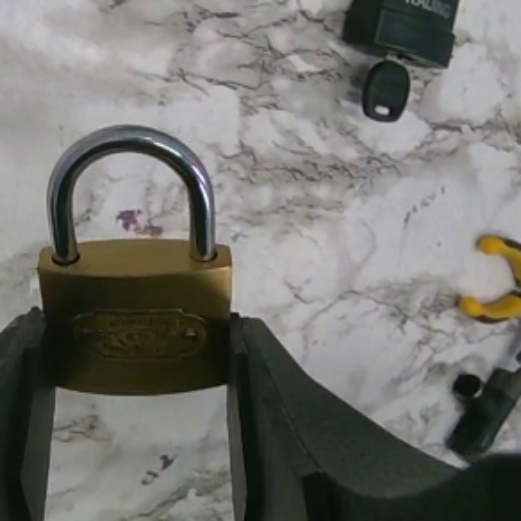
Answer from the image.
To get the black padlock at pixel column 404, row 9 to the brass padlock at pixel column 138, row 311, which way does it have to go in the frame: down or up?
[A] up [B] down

B

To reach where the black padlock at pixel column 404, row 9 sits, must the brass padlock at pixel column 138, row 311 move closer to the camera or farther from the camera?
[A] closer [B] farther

B

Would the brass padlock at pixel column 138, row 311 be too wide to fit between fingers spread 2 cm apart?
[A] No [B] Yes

B

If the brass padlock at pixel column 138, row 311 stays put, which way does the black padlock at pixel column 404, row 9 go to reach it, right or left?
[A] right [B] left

B

